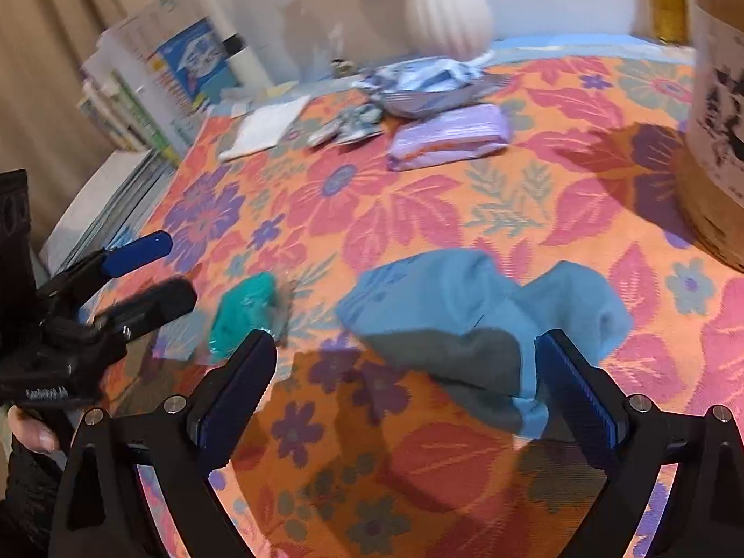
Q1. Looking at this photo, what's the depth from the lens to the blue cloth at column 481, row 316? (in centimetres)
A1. 12.9 centimetres.

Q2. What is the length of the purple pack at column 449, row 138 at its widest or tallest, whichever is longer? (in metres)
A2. 0.083 metres.

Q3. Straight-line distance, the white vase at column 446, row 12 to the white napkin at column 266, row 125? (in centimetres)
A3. 25.4 centimetres.

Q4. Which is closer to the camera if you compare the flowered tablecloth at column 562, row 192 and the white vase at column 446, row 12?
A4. The flowered tablecloth.

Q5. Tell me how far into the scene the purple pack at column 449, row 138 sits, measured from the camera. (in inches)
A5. 8.0 inches.

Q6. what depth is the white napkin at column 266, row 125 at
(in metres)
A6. 0.377 metres.

